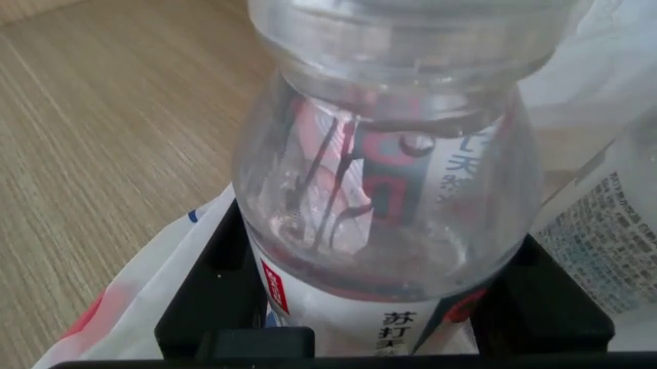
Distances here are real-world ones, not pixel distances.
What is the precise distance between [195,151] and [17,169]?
0.11 m

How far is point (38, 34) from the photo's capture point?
11.03 inches

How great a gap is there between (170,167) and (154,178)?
0.01 m

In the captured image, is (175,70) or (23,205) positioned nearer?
(23,205)

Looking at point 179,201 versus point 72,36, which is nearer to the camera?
point 179,201

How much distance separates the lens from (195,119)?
23.2cm

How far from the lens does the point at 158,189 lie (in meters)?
0.20

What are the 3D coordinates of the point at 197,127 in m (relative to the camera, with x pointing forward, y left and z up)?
(0.228, 0.088, 0.038)

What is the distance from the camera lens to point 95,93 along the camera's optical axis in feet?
0.80

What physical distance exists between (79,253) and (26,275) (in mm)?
25

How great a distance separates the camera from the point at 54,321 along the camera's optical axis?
15.7 centimetres

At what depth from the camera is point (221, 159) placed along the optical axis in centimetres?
21.4

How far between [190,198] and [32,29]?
238 millimetres

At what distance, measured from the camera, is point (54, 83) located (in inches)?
9.75

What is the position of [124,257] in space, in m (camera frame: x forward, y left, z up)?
(0.175, 0.107, -0.040)

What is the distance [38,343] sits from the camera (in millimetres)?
151

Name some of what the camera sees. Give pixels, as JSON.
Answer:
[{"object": "bottle", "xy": [390, 174]}]
